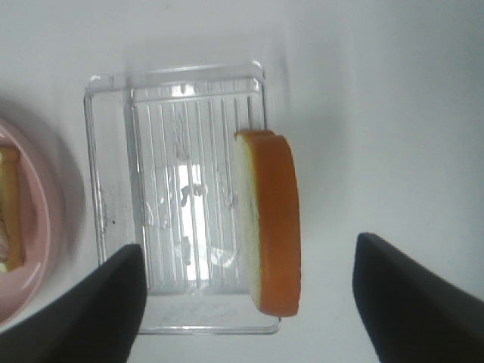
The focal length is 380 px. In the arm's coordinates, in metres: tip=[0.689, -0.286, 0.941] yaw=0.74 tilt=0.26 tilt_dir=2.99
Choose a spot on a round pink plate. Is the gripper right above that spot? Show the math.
Round pink plate: pixel (49, 224)
Where the gripper would land: (260, 210)
Error right in the picture ≈ -0.175 m
Error up in the picture ≈ -0.046 m
Picture right, in the arm's axes = (cos(yaw), sin(yaw)) = (cos(0.74), sin(0.74)) = (0.738, 0.674)
Picture up, in the arm's axes = (-sin(yaw), cos(yaw)) = (-0.674, 0.738)
Move = error right * picture right + error up * picture up = -0.175 * (0.738, 0.674) + (-0.046) * (-0.674, 0.738) = (-0.098, -0.152) m
Target = tip + move = (0.689, -0.286) + (-0.098, -0.152) = (0.591, -0.438) m
Length of the move = sqrt((-0.098)^2 + (-0.152)^2) = 0.181 m
Lined up (within 0.02 m)? 0.181 >= 0.02, so no
